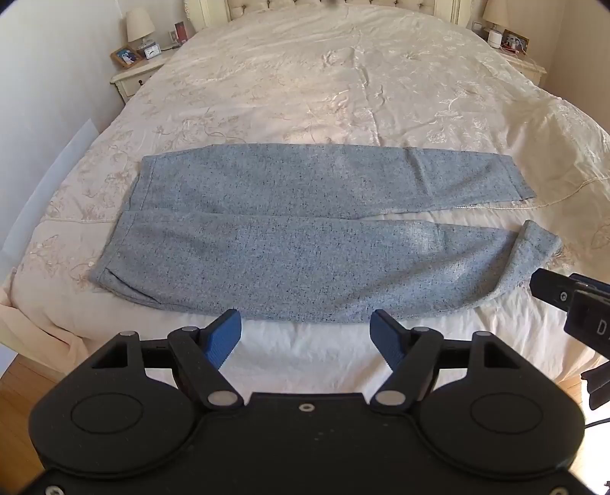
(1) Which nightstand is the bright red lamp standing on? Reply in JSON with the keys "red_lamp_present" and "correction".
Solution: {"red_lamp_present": false, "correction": "There is no bright red lamp; the lamps on the nightstands have cream shades."}
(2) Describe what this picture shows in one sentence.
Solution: A black two-fingered gripper is in front of a bed with a cream embroidered cover, on which a pair of grey trousers is laid out, with a nightstand and lamp on each side of the headboard.
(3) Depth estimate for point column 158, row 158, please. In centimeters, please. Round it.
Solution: About 53 cm
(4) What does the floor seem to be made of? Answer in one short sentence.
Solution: The floor seems to be made of wood.
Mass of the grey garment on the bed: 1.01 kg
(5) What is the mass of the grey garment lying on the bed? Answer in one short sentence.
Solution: The grey garment has a mass of 1.01 kg.
